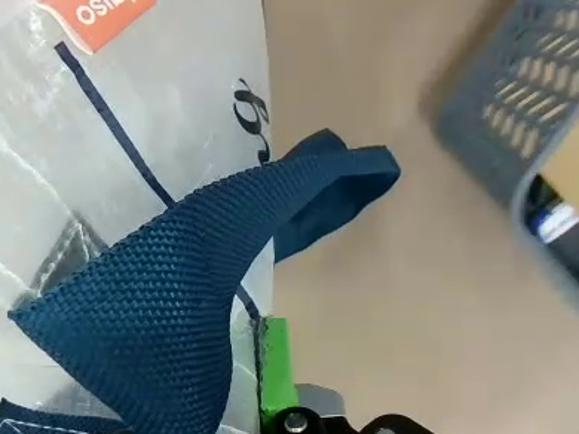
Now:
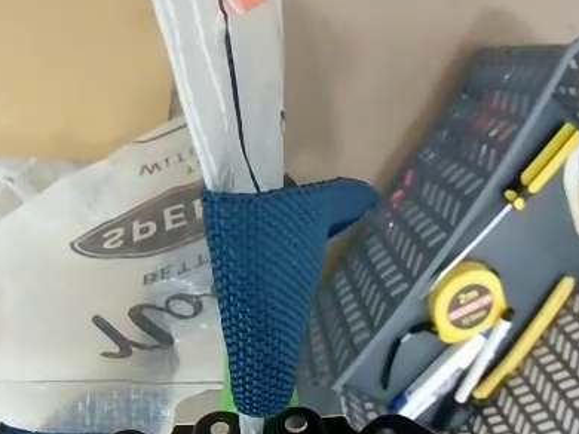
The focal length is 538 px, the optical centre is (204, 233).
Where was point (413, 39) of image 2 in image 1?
out of view
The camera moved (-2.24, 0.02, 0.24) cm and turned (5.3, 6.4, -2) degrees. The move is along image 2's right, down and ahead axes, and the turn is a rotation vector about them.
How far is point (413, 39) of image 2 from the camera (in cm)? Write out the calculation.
In image 1: out of view, so can't triangulate
Depth by eye ≈ 33.3 cm
